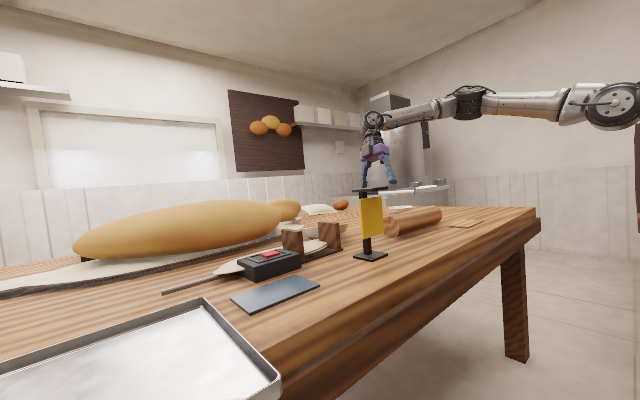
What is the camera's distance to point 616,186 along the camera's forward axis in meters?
2.834

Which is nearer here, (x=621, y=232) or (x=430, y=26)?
(x=621, y=232)

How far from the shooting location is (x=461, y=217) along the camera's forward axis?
53.81 inches

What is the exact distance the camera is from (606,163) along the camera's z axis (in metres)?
2.886

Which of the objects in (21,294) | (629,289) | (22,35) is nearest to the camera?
(21,294)

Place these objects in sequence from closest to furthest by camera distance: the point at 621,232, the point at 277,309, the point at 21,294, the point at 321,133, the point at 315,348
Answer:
the point at 315,348 < the point at 277,309 < the point at 21,294 < the point at 621,232 < the point at 321,133

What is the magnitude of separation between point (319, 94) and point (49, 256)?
4.417m

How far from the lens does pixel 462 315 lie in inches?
80.47

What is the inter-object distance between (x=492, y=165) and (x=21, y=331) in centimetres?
456.1

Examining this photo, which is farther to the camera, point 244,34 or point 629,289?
point 244,34

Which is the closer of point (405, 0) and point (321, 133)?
point (405, 0)

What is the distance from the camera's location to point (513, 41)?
3.402 m

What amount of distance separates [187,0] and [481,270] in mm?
3449

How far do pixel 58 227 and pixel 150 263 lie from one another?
2620 mm

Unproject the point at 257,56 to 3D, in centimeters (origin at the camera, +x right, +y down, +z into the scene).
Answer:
(-93.7, -215.1, 382.8)

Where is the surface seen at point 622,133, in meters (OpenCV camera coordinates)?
(3.286, -0.722, 2.774)

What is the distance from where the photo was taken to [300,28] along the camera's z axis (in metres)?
3.250

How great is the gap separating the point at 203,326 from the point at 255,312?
3.70 inches

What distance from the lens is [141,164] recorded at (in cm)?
308.7

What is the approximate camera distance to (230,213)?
1.047 m

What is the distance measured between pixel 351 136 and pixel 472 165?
2.411m

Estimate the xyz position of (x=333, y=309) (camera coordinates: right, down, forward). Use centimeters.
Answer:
(2.6, 21.2, 49.4)

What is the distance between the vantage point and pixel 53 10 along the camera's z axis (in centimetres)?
258.1
